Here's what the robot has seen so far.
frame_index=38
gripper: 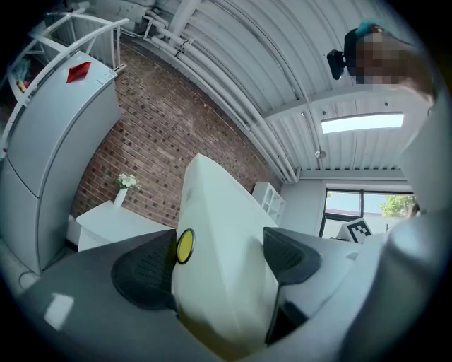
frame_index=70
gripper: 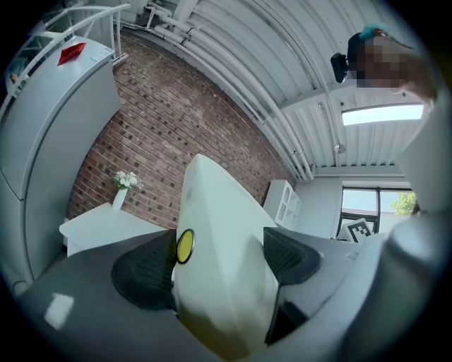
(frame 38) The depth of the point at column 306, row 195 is 2.18m.
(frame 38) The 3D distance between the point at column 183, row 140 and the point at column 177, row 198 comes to 0.69m.
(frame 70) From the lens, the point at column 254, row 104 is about 1.25m away.
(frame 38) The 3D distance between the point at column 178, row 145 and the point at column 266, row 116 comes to 1.46m.
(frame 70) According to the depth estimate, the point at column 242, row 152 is 1.44m from the camera.
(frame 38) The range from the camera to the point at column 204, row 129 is 1.37m.
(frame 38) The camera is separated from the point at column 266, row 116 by 1.57m.
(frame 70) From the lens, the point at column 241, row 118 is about 1.45m away.
